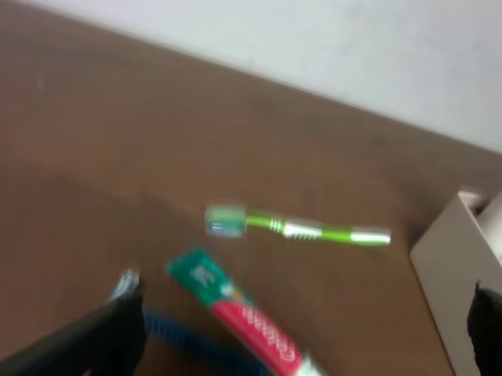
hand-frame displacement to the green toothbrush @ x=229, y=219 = left: 66 mm, down: 94 mm, forward: 202 mm
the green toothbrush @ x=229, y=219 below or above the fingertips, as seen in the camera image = above
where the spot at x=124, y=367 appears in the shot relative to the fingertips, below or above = below
